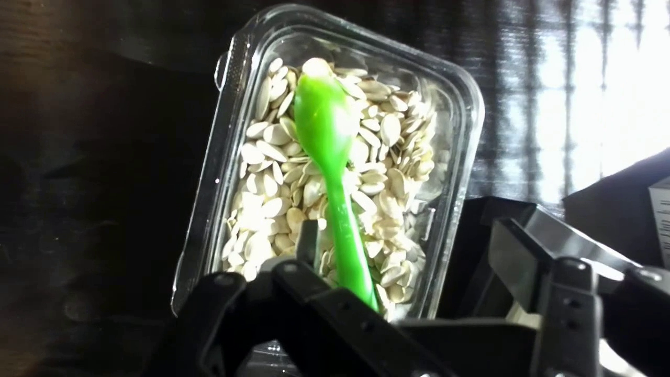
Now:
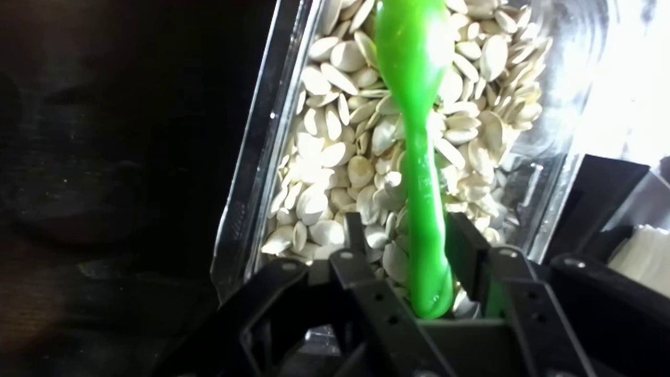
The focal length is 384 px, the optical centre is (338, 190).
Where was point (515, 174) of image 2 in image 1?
[421, 216]
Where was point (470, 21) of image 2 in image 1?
[370, 104]
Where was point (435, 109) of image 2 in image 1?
[350, 168]
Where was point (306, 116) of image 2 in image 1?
[248, 179]
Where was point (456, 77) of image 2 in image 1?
[362, 145]
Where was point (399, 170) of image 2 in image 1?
[324, 217]
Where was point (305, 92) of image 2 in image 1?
[245, 162]
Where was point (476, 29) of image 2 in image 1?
[375, 110]
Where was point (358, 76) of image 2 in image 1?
[287, 148]
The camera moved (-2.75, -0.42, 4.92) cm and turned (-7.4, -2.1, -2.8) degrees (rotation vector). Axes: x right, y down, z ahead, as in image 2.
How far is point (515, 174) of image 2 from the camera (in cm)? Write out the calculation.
Match in image 1: (421, 216)
Lens distortion: small
Without the rotation = (421, 216) rotated by (7.4, 2.1, 2.8) degrees = (436, 171)
Disparity in x = 436 - 515 = -79 px
Pixels from centre = 436 - 338 = 98 px
Depth = (focal length * move right - pixels from centre * move ahead) / disparity = (384 * (-2.75) - 98 * 4.92) / (-79) = (-1056 - 482.16) / (-79) = -1538.16 / (-79) = 19.5 cm
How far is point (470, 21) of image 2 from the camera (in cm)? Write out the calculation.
Match in image 1: (370, 104)
Lens distortion: small
Without the rotation = (370, 104) rotated by (7.4, 2.1, 2.8) degrees = (391, 52)
Disparity in x = 391 - 470 = -79 px
Pixels from centre = 391 - 338 = 53 px
Depth = (focal length * move right - pixels from centre * move ahead) / disparity = (384 * (-2.75) - 53 * 4.92) / (-79) = (-1056 - 260.76) / (-79) = -1316.76 / (-79) = 16.7 cm
